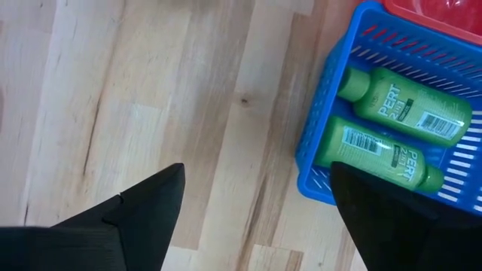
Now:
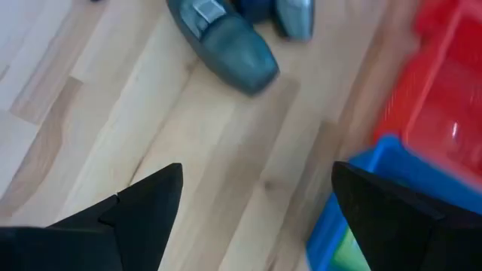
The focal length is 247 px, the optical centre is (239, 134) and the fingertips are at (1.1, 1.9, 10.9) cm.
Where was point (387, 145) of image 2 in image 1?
[367, 8]
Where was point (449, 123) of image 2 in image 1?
out of view
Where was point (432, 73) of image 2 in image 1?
out of view
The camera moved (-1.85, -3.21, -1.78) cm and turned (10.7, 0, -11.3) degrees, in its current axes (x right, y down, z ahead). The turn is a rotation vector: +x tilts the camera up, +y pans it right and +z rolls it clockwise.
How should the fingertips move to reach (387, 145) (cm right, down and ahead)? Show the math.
Same point in image 1: (367, 8)
Lens distortion: small
Without the rotation = (367, 8) rotated by (-10.7, 0, 11.3) degrees = (375, 86)
Disparity in y = 86 - 145 = -59 px
Pixels from centre = 86 - 134 = -48 px
Depth = (focal length × move down - pixels from centre × move ahead) / disparity = (247 × (-3.21) - (-48) × (-1.78)) / (-59) = (-792.87 - 85.44) / (-59) = -878.31 / (-59) = 14.9 cm
Right of the camera ≈ 9.1 cm
Down from the camera ≈ 0.7 cm
Offset = (right, down, depth) - fingertips = (9.1, 0.7, 14.9) - (1.1, 1.9, 10.9) = (8.0, -1.2, 4.0) cm
Between the fingers? no
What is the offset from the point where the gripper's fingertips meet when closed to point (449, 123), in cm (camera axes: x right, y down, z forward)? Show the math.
Same point in image 1: out of view, so can't triangulate
Estimated depth ≈ 21.9 cm
Right of the camera ≈ 19.0 cm
Down from the camera ≈ -0.9 cm
Offset = (right, down, depth) - fingertips = (19.0, -0.9, 21.9) - (1.1, 1.9, 10.9) = (17.9, -2.8, 11.0) cm
Between the fingers? no
